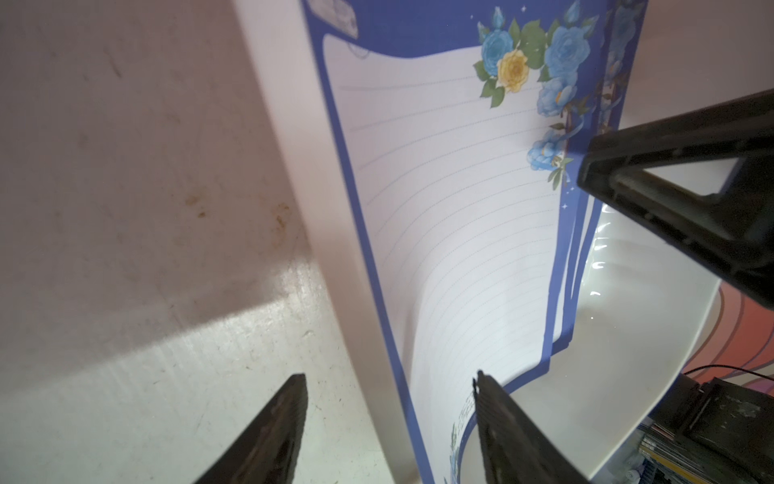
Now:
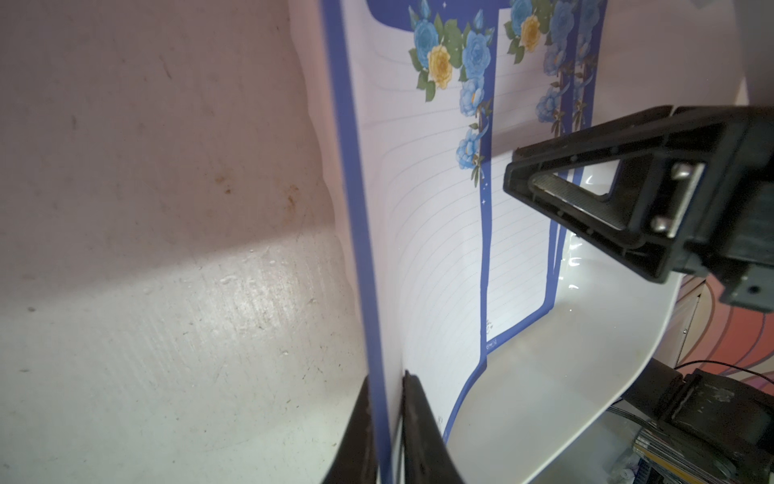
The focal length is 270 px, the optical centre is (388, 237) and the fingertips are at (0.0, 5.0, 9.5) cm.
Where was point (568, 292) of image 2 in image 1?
[589, 299]
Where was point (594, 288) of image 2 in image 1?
[618, 294]
